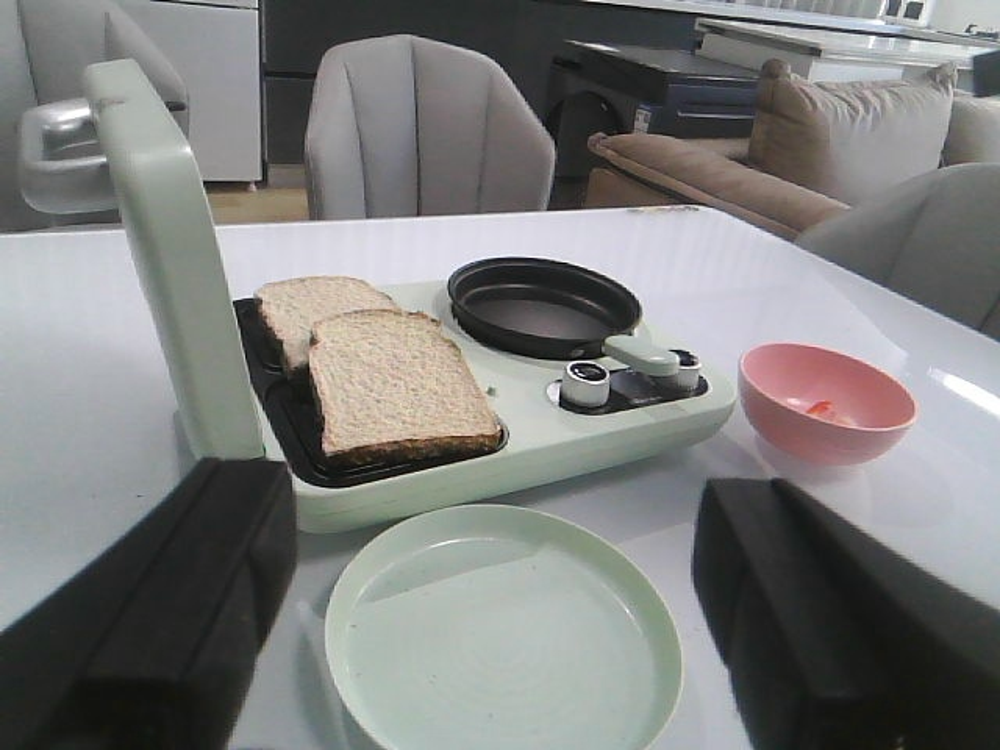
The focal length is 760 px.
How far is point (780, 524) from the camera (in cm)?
9.6
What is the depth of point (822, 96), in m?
1.972
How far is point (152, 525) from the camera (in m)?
0.090
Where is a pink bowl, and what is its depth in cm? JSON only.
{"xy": [860, 407], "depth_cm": 64.1}
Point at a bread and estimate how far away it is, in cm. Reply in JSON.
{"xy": [397, 391], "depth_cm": 48.3}
